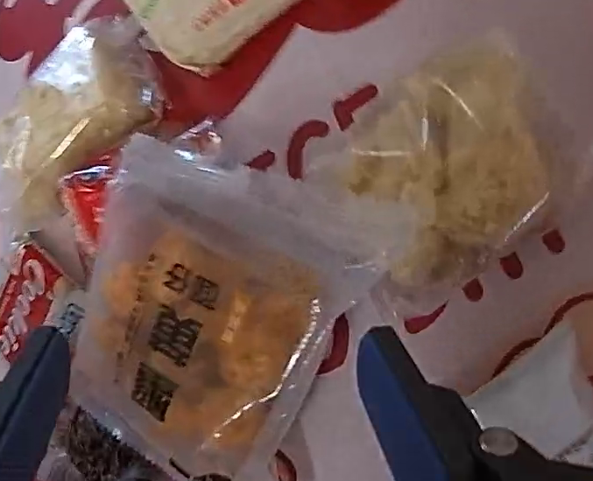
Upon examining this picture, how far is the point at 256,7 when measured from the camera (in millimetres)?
201

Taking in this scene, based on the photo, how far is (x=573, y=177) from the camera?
6.30 inches

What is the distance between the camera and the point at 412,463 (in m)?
0.090

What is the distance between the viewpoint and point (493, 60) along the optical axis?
0.499ft

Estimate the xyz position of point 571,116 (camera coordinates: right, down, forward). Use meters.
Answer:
(0.095, -0.039, 0.162)

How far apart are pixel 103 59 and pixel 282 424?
0.165 meters

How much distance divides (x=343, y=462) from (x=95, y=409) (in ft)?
0.329

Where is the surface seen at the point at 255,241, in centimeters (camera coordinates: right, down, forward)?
(-1.2, 0.0, 15.1)

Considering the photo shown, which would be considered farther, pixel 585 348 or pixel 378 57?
pixel 378 57

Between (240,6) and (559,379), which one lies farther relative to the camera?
(240,6)

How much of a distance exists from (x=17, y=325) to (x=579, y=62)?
0.886 ft

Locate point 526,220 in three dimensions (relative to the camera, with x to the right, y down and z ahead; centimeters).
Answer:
(6.9, -0.5, 14.9)

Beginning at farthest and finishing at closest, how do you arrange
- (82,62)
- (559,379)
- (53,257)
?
(53,257) > (82,62) > (559,379)

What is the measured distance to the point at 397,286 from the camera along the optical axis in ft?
0.601

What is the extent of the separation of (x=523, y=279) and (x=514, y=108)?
0.184 feet

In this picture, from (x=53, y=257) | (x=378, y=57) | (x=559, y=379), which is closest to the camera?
(x=559, y=379)

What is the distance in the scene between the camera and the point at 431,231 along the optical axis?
0.505 feet

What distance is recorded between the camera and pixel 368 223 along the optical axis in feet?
0.514

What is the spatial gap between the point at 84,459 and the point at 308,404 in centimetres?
10.8

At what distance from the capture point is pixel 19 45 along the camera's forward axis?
271mm

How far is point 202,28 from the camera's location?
205 millimetres
